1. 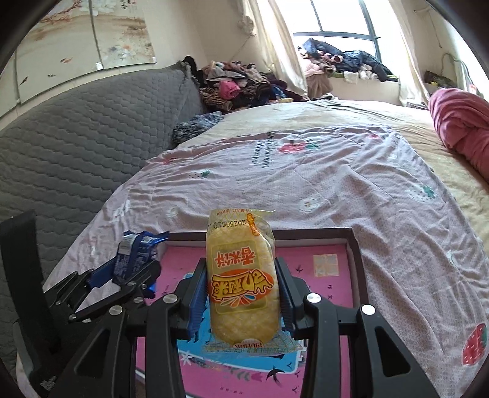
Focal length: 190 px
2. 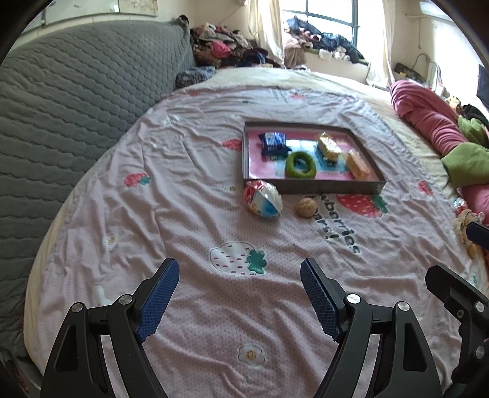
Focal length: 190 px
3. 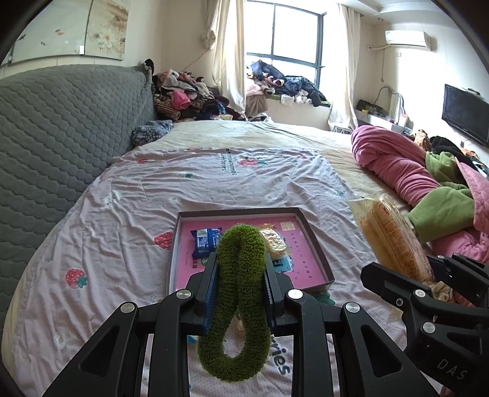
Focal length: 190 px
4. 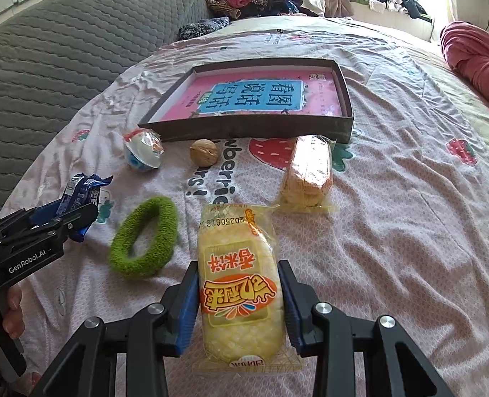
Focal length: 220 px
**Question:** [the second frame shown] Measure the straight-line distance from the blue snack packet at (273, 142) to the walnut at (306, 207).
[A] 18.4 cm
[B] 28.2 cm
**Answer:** A

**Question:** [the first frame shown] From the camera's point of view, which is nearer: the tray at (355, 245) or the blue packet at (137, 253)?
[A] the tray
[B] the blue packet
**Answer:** B

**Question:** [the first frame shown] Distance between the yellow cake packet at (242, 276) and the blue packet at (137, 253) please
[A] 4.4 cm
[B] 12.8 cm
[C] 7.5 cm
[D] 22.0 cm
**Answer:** B

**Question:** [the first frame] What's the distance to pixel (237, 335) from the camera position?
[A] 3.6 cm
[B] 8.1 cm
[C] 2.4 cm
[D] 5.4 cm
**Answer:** B

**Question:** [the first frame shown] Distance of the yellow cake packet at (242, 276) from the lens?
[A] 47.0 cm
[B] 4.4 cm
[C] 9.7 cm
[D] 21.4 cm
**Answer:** C

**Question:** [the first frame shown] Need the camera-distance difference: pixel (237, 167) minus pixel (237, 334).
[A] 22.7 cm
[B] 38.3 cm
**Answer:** B

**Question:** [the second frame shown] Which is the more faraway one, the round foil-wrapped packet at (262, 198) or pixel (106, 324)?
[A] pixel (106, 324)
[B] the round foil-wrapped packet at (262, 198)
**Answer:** B

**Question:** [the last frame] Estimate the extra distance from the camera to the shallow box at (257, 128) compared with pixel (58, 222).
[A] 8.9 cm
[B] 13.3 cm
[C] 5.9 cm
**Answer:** B

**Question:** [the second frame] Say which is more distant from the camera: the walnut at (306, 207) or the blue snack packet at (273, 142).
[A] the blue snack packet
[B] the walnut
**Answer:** A

